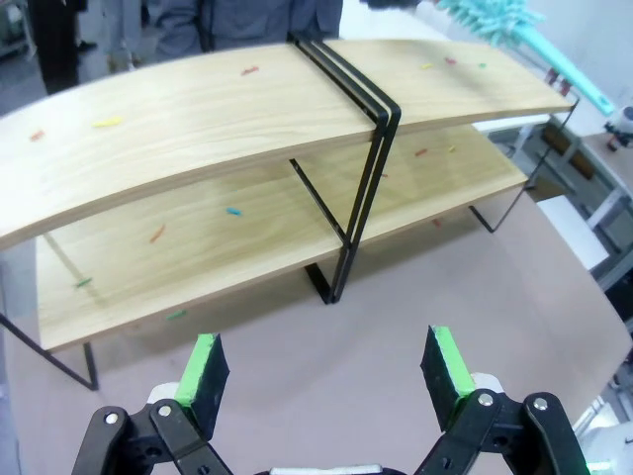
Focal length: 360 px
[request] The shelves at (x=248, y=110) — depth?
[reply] Roughly 30.5 cm from the viewpoint.
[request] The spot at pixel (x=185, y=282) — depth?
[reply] Roughly 39.9 cm from the viewpoint.
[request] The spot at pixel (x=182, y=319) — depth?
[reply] Roughly 53.2 cm from the viewpoint.
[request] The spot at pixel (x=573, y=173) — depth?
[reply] Roughly 224.7 cm from the viewpoint.
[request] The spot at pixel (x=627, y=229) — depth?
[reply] Roughly 197.8 cm from the viewpoint.
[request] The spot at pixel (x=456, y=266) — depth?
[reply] Roughly 65.5 cm from the viewpoint.
